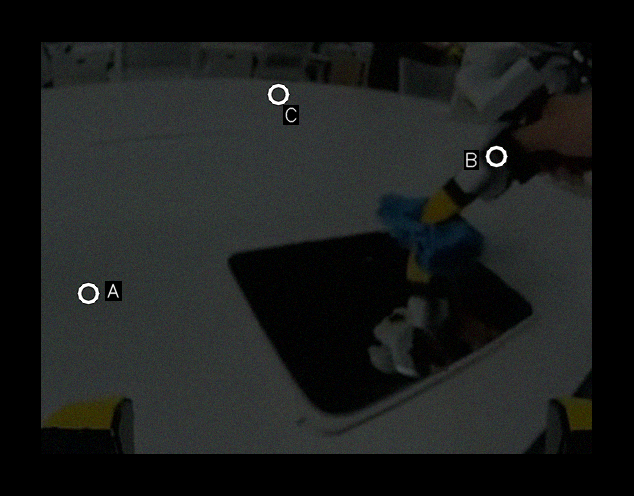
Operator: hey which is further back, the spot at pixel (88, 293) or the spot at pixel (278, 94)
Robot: The spot at pixel (278, 94)
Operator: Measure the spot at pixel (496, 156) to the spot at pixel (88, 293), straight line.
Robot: 350 mm
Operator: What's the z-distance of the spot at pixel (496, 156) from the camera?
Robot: 287 mm
